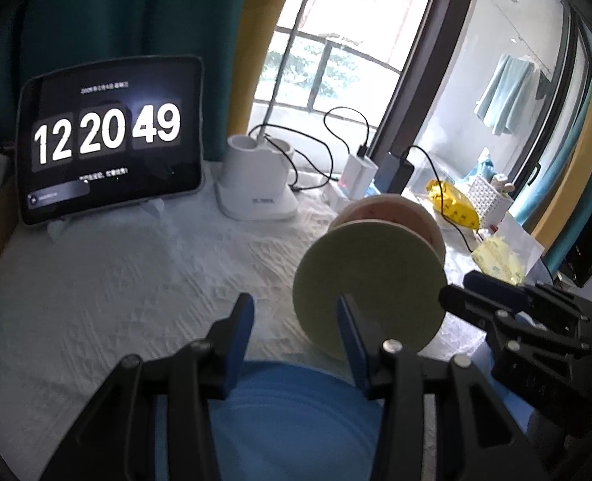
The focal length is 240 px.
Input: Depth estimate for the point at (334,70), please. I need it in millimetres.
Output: 1566 millimetres
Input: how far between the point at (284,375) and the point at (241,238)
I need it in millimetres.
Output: 159 millimetres
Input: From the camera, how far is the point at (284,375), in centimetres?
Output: 13.2 centimetres
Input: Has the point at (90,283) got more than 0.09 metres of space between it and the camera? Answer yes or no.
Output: yes
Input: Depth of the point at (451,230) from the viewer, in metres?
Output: 0.410 metres
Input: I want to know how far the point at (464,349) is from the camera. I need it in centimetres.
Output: 22.3 centimetres
